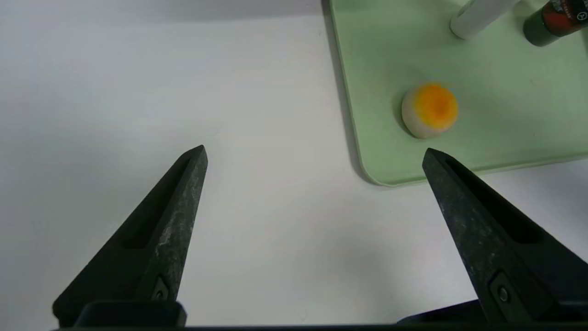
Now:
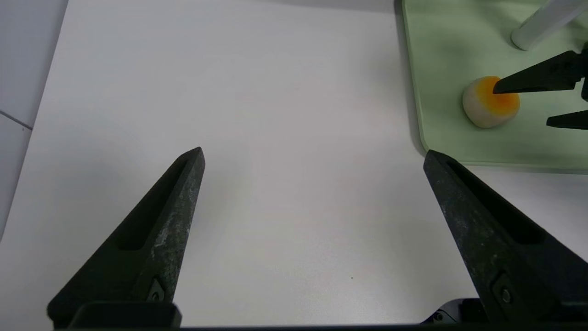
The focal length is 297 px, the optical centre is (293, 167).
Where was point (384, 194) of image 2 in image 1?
[326, 229]
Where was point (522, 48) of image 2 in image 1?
[462, 37]
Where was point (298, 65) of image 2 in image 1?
[219, 98]
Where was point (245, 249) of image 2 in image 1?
[189, 315]
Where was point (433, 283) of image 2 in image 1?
[380, 309]
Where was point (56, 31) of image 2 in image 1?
out of view
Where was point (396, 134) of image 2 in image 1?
[334, 160]
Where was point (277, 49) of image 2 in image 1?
[193, 82]
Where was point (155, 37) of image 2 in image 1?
[45, 89]
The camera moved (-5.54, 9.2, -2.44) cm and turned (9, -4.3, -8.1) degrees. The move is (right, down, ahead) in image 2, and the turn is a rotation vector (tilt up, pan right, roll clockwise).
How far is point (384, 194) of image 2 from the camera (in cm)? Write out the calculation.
Same point in image 1: (326, 229)
Lens distortion: small
Without the rotation = (326, 229) rotated by (-9, 4.3, 8.1) degrees = (338, 287)
Shift in y = 287 - 194 = 93 px
Pixels from centre = 287 - 167 = 120 px
Depth = (focal length · move down - pixels from centre · move ahead) / shift = (297 · 9.2 - 120 · (-2.44)) / 93 = (2732.4 - (-292.8)) / 93 = 3025.2 / 93 = 32.5 cm
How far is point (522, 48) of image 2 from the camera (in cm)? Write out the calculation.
Same point in image 1: (462, 37)
Lens distortion: small
Without the rotation = (462, 37) rotated by (-9, 4.3, 8.1) degrees = (497, 111)
Shift in y = 111 - 48 = 63 px
Pixels from centre = 111 - 167 = -56 px
Depth = (focal length · move down - pixels from centre · move ahead) / shift = (297 · 9.2 - (-56) · (-2.44)) / 63 = (2732.4 - 136.64) / 63 = 2595.76 / 63 = 41.2 cm
